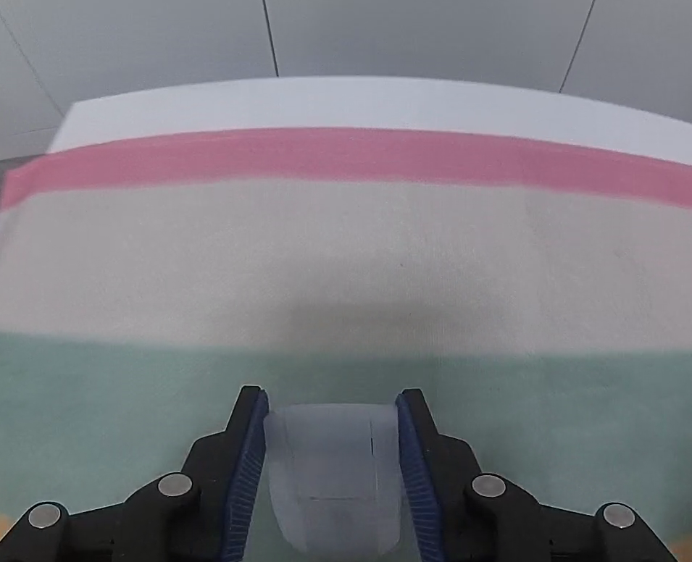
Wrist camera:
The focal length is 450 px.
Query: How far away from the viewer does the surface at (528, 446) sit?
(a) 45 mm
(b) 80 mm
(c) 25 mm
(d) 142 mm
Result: (d)
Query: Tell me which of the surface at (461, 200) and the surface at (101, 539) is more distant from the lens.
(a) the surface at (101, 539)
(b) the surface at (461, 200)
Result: (b)
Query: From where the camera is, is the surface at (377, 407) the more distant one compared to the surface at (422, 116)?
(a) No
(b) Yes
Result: (a)
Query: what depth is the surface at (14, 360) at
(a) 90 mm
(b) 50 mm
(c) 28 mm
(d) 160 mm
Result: (d)
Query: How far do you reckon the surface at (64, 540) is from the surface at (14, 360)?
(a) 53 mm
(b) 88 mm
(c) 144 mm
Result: (c)
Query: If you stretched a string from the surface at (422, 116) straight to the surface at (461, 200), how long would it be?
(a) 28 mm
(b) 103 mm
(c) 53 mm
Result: (c)
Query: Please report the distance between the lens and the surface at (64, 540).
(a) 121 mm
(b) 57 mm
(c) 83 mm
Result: (b)
